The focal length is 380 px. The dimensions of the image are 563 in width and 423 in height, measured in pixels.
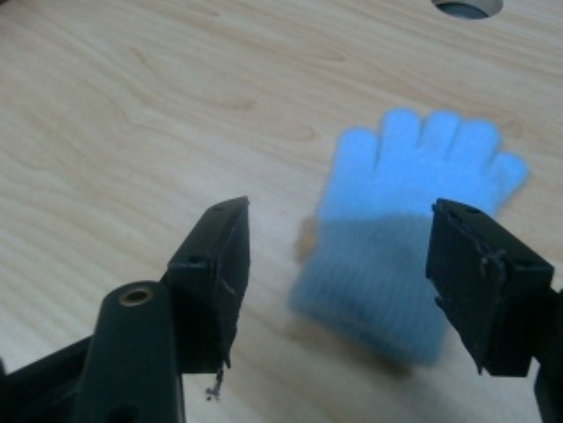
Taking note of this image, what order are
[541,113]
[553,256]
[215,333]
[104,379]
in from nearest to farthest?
1. [104,379]
2. [215,333]
3. [553,256]
4. [541,113]

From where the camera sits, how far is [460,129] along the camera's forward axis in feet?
0.610

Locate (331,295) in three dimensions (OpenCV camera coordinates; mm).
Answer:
(20, 33, 149)

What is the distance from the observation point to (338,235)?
0.517 ft

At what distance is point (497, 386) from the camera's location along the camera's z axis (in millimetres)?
134

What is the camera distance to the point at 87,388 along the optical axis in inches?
2.03

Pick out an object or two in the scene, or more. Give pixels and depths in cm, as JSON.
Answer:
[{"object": "small light-blue knitted glove", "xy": [405, 230], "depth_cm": 15.3}]

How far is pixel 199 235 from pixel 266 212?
9.6 centimetres

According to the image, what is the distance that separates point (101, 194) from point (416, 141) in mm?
156

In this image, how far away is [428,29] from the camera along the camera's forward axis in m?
0.244

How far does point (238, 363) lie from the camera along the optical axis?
14.6cm

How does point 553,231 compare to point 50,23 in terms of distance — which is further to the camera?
point 50,23

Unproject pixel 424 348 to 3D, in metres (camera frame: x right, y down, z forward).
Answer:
(0.054, 0.051, 0.139)

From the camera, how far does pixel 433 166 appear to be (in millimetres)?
173

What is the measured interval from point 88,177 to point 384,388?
16.8cm

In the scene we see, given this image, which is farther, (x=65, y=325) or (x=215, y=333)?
(x=65, y=325)

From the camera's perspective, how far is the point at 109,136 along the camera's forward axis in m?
0.210

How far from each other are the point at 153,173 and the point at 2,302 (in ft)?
0.274
